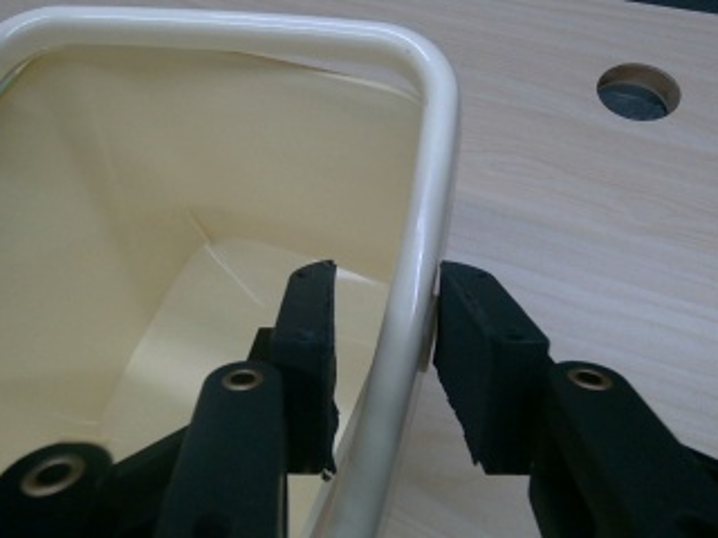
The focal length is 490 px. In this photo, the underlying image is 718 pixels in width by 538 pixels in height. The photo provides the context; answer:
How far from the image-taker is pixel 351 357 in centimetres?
25.7

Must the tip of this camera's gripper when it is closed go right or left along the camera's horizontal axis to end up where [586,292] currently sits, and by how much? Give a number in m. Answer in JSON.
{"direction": "right", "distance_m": 0.117}

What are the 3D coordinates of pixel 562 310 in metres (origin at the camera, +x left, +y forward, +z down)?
(-0.108, 0.262, 0.022)

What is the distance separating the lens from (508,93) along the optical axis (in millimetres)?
329

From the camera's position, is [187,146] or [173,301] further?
[173,301]

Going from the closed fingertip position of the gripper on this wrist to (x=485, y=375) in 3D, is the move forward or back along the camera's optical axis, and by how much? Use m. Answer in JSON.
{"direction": "back", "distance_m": 0.036}

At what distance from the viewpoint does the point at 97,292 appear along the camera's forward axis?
0.233m

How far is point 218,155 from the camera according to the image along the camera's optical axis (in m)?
0.221

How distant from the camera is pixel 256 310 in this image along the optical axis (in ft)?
0.889

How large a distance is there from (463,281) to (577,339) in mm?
190

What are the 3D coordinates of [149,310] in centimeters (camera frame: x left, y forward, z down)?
(11.8, 27.1, 2.3)

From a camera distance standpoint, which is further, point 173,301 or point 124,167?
point 173,301

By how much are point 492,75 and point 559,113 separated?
5.4 cm

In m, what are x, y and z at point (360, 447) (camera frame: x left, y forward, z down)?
(0.000, 0.085, 0.031)

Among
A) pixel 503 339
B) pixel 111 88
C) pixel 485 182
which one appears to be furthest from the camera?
pixel 485 182

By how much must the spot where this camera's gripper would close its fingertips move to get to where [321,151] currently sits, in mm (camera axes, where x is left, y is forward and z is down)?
(21, 90, -55)

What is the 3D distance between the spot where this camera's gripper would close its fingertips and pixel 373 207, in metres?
0.112

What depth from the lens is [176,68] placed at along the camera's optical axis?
0.604 ft

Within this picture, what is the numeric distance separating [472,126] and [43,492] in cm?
31.1

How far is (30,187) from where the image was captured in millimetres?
188

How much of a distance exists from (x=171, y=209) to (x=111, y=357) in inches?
3.33

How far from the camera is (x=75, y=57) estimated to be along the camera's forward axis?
0.580ft

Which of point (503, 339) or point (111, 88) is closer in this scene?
point (503, 339)

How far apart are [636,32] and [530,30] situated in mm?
70

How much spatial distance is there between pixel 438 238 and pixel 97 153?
17.2 centimetres

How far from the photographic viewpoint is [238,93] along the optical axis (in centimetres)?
18.9

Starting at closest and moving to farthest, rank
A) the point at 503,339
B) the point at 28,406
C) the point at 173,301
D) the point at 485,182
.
the point at 503,339 → the point at 28,406 → the point at 173,301 → the point at 485,182
